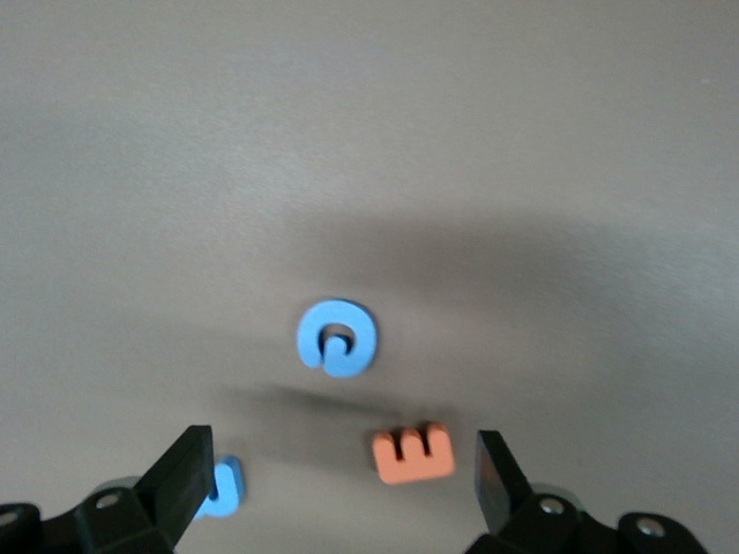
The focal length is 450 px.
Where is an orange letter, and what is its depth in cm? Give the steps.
Location: (413, 451)
Edge pixels: (374, 460), (452, 447)
Span in pixels = √((452 - 374)² + (460 - 447)²) = 79 px
Physical span ≈ 3.3 cm
Depth = focal length × physical span / span in pixels = 450 × 3.3 / 79 = 18.8 cm
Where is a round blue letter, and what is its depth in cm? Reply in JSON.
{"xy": [337, 337], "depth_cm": 18.3}
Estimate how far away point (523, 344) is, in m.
0.184
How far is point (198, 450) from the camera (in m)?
0.138
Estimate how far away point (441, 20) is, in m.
0.170
